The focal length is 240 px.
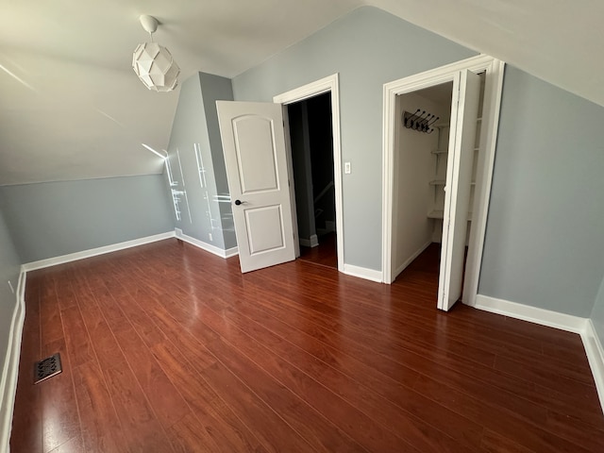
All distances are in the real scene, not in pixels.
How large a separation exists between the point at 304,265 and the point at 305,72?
7.21 feet

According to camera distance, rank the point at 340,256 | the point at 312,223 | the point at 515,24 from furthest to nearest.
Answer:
the point at 312,223 > the point at 340,256 > the point at 515,24

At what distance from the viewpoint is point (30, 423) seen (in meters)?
1.28

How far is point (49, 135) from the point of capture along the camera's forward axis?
3.14 metres

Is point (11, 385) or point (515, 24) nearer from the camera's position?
point (515, 24)

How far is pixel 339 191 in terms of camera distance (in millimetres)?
2533

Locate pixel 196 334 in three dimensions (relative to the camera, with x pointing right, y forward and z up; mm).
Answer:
(-834, 1884, -857)

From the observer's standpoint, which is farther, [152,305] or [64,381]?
[152,305]

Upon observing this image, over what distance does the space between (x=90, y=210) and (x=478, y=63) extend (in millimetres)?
5483

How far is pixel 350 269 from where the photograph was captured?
271 cm

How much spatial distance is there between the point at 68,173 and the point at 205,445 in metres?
4.56

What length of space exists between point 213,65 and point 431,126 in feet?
8.98

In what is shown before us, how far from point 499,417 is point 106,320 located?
2.91 meters

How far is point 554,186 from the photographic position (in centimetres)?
152

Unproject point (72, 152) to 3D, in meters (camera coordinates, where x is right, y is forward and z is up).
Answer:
(-3.36, 3.48, 1.08)

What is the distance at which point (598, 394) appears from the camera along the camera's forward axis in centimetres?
121

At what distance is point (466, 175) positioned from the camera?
5.79 ft

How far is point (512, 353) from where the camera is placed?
4.94 feet

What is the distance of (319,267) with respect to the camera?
2973 mm

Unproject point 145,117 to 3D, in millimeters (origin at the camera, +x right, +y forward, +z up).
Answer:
(-2326, 3539, 1623)

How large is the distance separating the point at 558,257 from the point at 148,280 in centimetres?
389

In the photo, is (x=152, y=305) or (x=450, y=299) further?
(x=152, y=305)

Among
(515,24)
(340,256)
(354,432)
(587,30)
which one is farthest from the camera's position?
(340,256)
